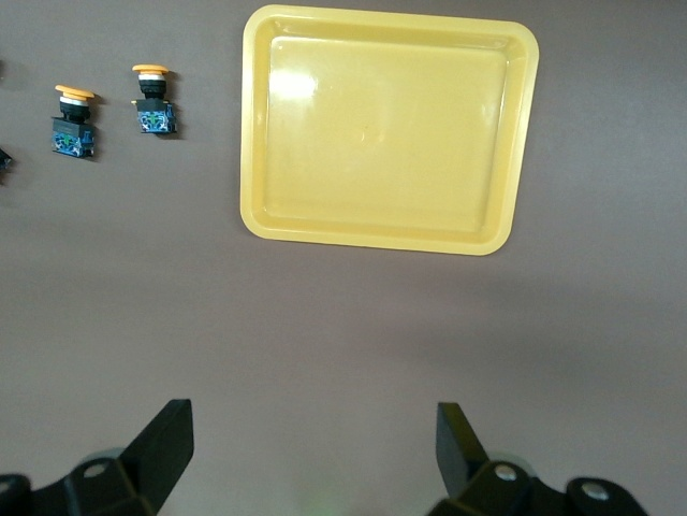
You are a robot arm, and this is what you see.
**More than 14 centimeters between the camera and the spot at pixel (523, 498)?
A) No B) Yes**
A

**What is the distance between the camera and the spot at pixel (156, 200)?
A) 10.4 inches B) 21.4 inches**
B

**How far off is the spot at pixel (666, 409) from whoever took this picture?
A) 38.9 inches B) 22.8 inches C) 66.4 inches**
B

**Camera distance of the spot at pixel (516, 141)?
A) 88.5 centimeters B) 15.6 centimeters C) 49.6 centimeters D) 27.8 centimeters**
C

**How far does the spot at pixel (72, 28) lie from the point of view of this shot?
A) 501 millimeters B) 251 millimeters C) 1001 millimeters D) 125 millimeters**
A

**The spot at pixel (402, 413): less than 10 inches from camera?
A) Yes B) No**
B

